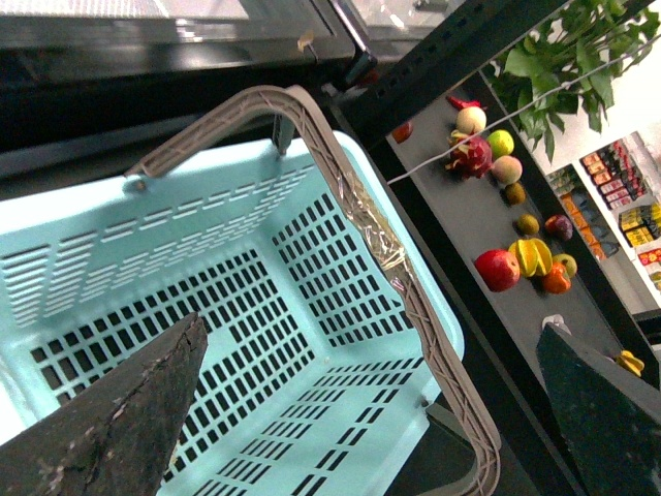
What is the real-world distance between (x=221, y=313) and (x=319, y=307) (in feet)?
0.43

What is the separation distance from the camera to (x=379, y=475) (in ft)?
1.02

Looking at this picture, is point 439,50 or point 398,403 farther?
point 439,50

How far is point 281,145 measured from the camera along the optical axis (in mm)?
348

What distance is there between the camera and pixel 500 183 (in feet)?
4.06

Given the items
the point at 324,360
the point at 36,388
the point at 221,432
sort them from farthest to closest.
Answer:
the point at 324,360
the point at 221,432
the point at 36,388

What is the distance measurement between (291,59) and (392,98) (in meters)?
0.21

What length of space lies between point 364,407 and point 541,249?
905 millimetres

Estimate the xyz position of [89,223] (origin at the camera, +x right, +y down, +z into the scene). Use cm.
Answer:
(-15.6, -1.9, 26.5)

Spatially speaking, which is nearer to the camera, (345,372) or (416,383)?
(416,383)

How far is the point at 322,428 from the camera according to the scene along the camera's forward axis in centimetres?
40.9

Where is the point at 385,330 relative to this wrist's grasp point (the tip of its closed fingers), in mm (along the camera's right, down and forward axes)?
(59, 77, 412)

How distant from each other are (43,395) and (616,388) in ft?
1.42

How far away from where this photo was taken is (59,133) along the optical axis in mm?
368

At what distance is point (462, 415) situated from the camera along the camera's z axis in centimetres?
23.8

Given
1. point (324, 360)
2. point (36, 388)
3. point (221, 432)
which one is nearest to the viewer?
point (36, 388)

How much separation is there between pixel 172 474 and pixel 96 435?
1.339ft

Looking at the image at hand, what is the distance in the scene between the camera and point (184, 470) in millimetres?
409

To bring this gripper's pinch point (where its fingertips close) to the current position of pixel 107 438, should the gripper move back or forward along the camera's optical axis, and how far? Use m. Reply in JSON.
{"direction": "back", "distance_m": 0.037}

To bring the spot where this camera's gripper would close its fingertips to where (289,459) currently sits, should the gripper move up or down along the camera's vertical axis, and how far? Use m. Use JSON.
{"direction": "down", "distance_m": 0.172}

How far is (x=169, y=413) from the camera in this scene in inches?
3.34

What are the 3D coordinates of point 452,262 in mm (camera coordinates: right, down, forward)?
(246, 19, 825)

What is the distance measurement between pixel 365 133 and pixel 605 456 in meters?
0.71

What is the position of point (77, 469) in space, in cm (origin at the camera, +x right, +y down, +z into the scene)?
(-3.6, 3.1, 5.9)

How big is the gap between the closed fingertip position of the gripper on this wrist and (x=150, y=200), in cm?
23.6

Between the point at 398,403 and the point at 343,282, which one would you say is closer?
the point at 398,403

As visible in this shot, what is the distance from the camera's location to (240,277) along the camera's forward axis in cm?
53.5
